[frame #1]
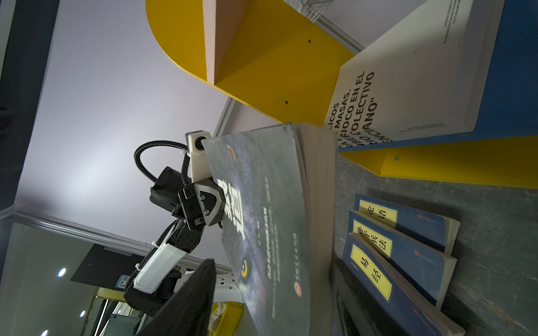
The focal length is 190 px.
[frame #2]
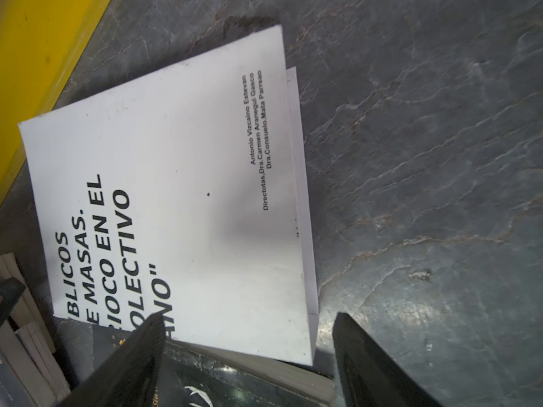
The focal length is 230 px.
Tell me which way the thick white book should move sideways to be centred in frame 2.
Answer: right
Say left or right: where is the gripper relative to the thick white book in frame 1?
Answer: left
